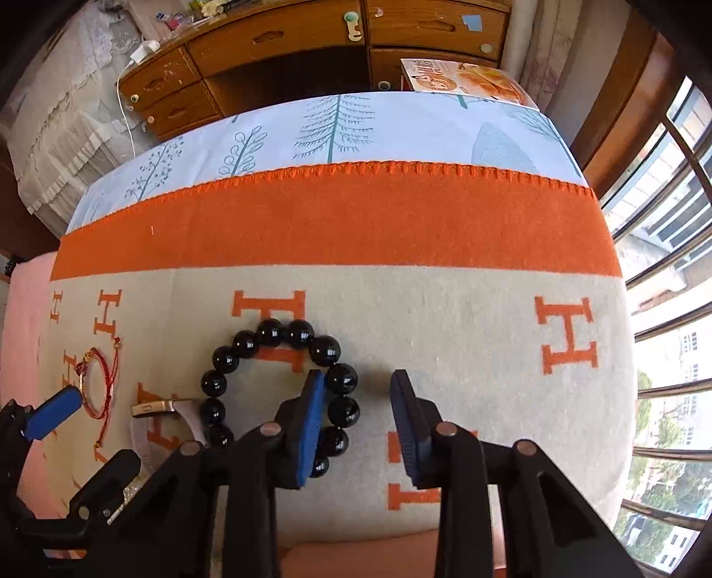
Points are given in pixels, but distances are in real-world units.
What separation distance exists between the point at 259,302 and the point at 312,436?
90 millimetres

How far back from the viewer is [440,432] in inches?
2.92

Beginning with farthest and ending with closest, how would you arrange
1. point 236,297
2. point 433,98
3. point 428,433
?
point 433,98, point 236,297, point 428,433

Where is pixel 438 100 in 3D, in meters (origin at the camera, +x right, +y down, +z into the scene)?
(0.075, -0.189, 0.189)

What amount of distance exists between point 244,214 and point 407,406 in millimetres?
157

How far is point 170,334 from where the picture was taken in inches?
5.91

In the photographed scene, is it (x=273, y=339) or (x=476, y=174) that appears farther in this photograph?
(x=476, y=174)

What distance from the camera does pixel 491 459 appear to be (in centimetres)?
6.6

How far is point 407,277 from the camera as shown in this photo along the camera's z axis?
143mm

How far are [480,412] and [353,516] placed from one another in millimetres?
85

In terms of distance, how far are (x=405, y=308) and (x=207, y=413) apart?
120 millimetres

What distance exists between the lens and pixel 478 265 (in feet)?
0.460

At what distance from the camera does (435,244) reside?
0.146m

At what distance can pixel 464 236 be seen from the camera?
14.6cm

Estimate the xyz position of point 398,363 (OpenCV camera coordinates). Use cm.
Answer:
(2.0, 2.8, 13.1)

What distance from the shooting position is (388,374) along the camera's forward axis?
13.0 centimetres

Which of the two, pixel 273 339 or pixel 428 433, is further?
pixel 273 339
